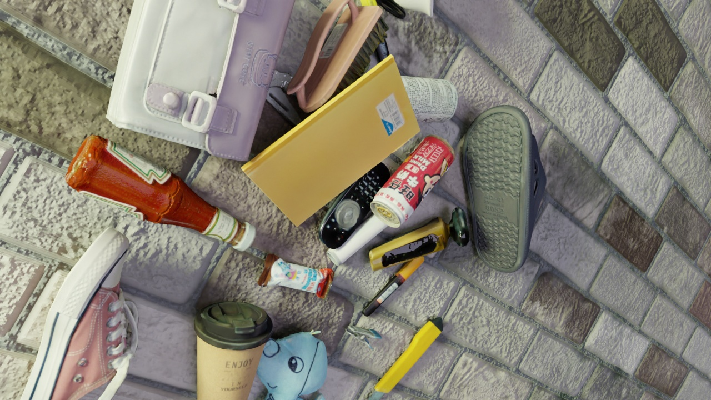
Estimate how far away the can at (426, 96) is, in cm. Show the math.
Edge pixels: (407, 96), (458, 96)
True size across the line of sight ~ 6.6 cm
Size in pixels = 458 - 407 = 51 px
Focal length ~ 510 px
Depth = focal length * true size / size in pixels = 510 * 6.6 / 51 = 66.0 cm
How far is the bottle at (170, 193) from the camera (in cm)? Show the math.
Edge pixels: (72, 158), (254, 239)
True size across the line of sight ~ 21.8 cm
Size in pixels = sqrt((254 - 72)**2 + (239 - 158)**2) = 199 px
Depth = focal length * true size / size in pixels = 510 * 21.8 / 199 = 55.9 cm
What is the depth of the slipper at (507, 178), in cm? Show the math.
Edge pixels: (494, 106), (517, 270)
True size across the line of sight ~ 25.2 cm
Size in pixels = sqrt((517 - 494)**2 + (270 - 106)**2) = 166 px
Depth = focal length * true size / size in pixels = 510 * 25.2 / 166 = 77.4 cm
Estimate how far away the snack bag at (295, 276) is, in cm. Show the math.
Edge pixels: (263, 269), (330, 285)
True size across the line of sight ~ 9.1 cm
Size in pixels = sqrt((330 - 263)**2 + (285 - 269)**2) = 69 px
Depth = focal length * true size / size in pixels = 510 * 9.1 / 69 = 67.3 cm
